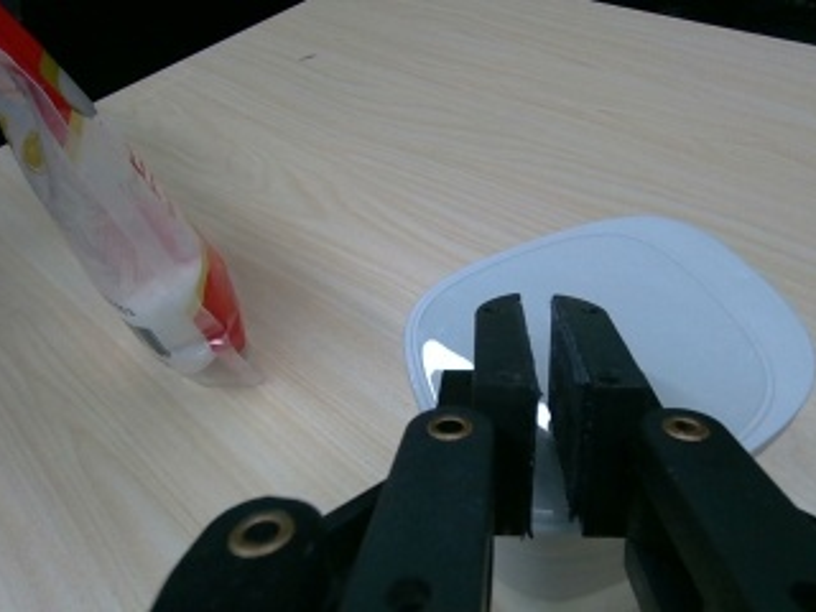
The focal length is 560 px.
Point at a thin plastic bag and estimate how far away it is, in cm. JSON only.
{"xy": [154, 263], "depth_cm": 21.5}
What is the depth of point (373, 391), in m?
0.26
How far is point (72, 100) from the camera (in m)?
0.19
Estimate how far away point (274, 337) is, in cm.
28.6
